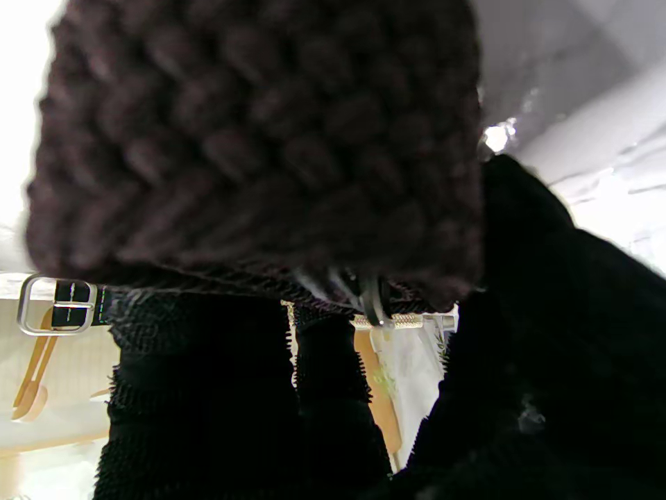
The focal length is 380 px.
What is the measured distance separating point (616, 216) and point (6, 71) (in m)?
0.19

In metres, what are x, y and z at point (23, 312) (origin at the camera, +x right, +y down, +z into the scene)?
(-0.205, 0.041, 0.249)

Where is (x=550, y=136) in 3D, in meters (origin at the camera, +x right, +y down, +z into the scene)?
(0.050, -0.026, 0.087)

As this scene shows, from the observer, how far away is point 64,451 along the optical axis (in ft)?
1.66

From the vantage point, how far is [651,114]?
7.9 centimetres

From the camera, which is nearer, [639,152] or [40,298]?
[639,152]

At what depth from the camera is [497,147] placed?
0.09 m

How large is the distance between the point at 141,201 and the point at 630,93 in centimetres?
8.9

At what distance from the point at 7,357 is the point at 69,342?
0.07m

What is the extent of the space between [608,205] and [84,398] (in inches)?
25.56

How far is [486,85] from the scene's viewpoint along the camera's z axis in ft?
0.23

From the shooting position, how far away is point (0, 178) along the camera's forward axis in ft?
0.35

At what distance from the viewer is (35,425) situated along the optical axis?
491 millimetres

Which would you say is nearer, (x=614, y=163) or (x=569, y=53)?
(x=569, y=53)

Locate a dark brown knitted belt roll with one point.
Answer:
(262, 146)

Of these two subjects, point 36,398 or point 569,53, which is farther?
point 36,398

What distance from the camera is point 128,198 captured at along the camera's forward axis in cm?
5.3

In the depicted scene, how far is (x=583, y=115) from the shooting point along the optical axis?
7.9cm
